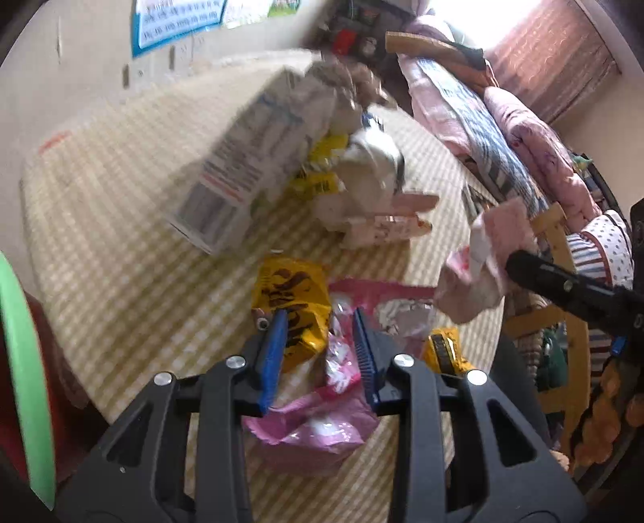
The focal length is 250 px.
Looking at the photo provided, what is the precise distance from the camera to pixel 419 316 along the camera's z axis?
15.0cm

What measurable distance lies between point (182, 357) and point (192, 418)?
0.037m

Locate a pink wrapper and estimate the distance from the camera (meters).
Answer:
(322,427), 0.100 meters

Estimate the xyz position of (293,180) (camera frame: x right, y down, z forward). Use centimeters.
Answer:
(-1.9, -5.2, 17.2)

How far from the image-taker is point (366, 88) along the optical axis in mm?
198

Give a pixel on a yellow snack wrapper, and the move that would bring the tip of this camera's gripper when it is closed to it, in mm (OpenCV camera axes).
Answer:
(290,290), offset (-16, -15, -1)

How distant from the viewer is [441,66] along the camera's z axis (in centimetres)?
86.9

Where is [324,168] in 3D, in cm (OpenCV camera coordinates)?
(0.3, -6.3, 17.8)

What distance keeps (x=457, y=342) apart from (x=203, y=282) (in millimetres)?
183

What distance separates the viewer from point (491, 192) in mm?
395

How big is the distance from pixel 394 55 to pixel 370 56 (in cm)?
23.3

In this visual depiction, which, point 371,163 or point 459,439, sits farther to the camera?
point 371,163

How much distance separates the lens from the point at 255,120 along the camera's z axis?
0.112m

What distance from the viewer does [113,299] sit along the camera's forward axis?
0.113 meters

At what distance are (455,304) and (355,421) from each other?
80 mm

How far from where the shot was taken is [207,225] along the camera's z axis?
11.1cm

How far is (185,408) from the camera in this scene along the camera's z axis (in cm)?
6.1

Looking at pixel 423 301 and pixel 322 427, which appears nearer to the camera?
pixel 322 427
